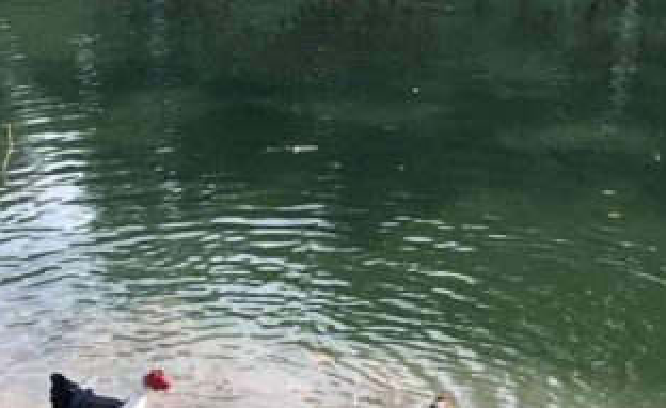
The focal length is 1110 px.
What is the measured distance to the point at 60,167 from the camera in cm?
1461

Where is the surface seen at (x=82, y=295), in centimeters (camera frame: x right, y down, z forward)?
(-260, 95, 1129)

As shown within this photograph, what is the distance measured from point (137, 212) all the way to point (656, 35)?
11502 millimetres

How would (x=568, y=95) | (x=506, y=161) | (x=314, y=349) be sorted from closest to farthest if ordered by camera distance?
(x=314, y=349) → (x=506, y=161) → (x=568, y=95)

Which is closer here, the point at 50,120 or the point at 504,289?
the point at 504,289

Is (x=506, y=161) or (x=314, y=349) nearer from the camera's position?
(x=314, y=349)

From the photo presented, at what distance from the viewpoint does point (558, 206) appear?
13606 millimetres

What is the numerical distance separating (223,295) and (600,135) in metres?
6.96

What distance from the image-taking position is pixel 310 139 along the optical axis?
1580 cm

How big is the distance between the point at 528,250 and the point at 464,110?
5.05 m

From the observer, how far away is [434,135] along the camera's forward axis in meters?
16.0

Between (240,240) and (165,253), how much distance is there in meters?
0.88

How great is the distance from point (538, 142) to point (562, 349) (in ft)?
18.8

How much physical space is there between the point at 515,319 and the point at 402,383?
1.73 metres

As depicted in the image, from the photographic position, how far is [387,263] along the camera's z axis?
1215cm

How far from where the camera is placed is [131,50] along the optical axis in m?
20.3

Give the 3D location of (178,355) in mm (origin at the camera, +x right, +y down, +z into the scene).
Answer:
(-1432, 1405, 10163)

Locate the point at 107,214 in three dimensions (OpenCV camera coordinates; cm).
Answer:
(-272, 12, 1326)

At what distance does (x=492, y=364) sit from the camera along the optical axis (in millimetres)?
10227

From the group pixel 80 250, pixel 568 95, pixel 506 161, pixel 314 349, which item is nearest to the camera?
pixel 314 349

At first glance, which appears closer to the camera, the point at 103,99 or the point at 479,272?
the point at 479,272

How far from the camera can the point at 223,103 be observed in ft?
57.1

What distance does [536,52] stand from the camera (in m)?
20.0
